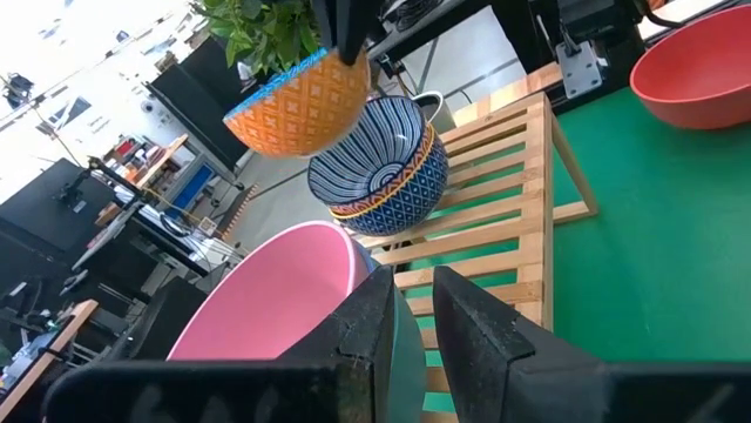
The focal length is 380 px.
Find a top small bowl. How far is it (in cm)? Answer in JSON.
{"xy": [353, 170], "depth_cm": 37.1}
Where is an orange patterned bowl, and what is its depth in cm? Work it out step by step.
Location: (300, 113)
Opposite edges: (247, 145), (369, 71)
Size in pixels = √((369 − 247)² + (145 − 71)²) = 143 px
Real size ≈ 10.2 cm
Depth = focal length × real size / size in pixels = 380 × 10.2 / 143 = 27.1 cm
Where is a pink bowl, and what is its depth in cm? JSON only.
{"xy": [293, 281], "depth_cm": 26.1}
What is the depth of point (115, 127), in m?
4.37
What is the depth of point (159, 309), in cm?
213.7
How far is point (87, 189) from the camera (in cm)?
273.1
